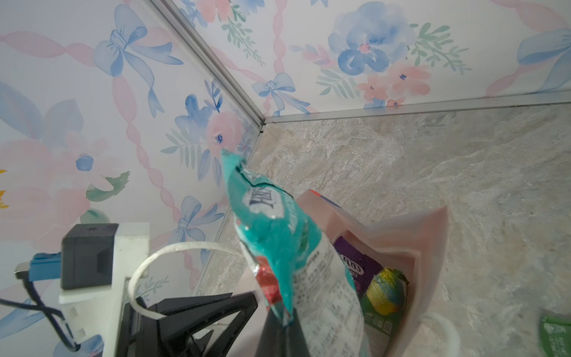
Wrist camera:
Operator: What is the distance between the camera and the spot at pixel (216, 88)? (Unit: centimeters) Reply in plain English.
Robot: Close to 68.3 cm.
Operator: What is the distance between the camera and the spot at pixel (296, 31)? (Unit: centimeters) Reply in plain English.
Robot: Close to 49.7 cm.
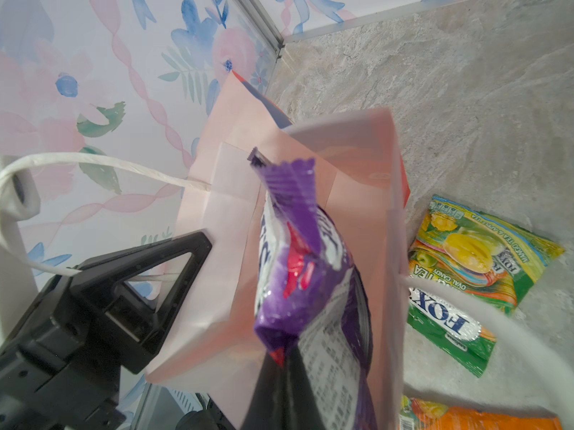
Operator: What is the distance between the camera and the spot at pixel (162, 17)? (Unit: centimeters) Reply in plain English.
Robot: Close to 45.8 cm.
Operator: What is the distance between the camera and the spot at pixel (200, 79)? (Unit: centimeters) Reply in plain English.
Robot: Close to 53.8 cm.
